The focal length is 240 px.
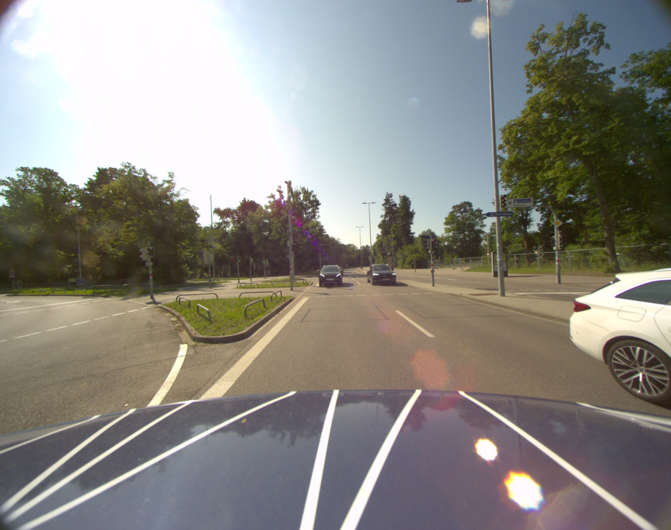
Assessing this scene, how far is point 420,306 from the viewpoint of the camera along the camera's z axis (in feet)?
31.6

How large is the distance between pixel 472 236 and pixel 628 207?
60.6 m

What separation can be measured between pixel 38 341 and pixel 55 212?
63.1 m

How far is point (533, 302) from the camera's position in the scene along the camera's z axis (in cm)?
403

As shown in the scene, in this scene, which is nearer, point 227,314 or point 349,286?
point 227,314

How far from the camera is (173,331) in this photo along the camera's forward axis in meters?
6.92

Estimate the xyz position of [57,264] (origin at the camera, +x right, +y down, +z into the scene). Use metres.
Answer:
(-49.58, 0.00, 43.61)

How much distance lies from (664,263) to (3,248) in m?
83.3

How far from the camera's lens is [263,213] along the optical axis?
59350mm

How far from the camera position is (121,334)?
6738mm

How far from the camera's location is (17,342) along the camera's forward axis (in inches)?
266

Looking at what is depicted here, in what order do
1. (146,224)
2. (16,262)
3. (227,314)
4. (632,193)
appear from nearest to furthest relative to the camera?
(227,314), (632,193), (146,224), (16,262)

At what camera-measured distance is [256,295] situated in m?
15.0

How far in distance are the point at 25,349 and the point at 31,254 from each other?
210ft

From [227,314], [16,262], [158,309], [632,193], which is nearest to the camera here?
[227,314]

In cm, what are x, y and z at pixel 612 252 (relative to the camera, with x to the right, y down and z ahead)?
(2051, -94, 1799)

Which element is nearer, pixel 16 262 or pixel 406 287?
pixel 406 287

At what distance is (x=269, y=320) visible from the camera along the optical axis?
7521mm

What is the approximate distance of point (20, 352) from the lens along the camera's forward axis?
5.64m

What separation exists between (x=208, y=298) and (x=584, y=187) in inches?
1365

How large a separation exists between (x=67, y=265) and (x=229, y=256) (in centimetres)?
2919

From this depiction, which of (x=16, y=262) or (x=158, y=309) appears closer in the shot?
(x=158, y=309)

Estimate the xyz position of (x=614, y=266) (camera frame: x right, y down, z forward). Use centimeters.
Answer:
(2056, 12, 1784)
